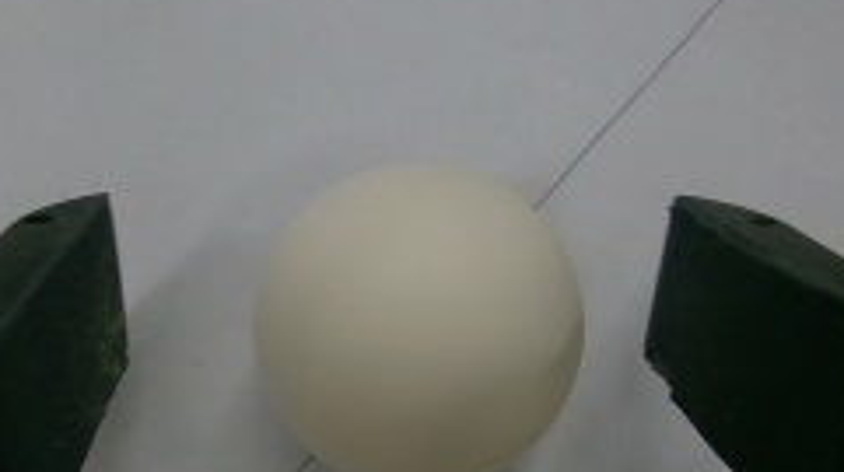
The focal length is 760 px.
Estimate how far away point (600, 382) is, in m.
0.116
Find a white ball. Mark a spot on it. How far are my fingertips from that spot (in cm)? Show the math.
Where the fingertips would meet: pixel (372, 278), depth ≈ 10.8 cm
White ball: pixel (418, 302), depth ≈ 7.7 cm
Ahead = object depth - fingertip depth = 7.7 - 10.8 = -3.1 cm
Right of the fingertips ≈ 0.3 cm
Down from the fingertips ≈ 0.4 cm
Straight-line distance = √(ahead² + right² + down²) = √((-3.1)² + 0.3² + 0.4²) = 3.1 cm
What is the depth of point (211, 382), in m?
0.109
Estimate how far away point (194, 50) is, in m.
0.127
